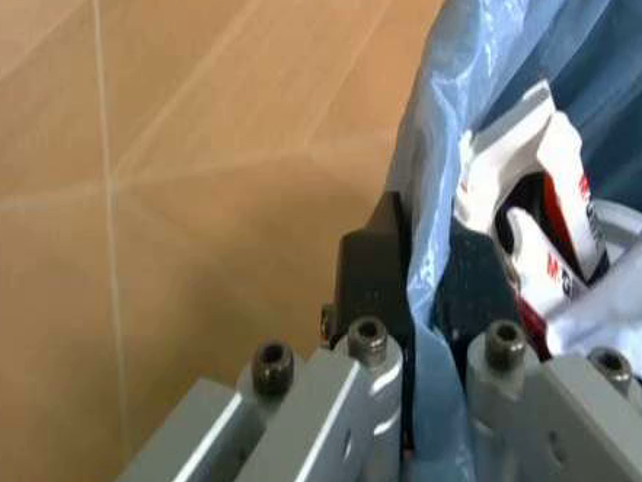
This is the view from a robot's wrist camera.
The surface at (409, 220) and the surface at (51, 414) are 15.3 inches apart.
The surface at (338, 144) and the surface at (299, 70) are 3.4 inches apart.
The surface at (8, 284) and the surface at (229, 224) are 7.5 inches apart.
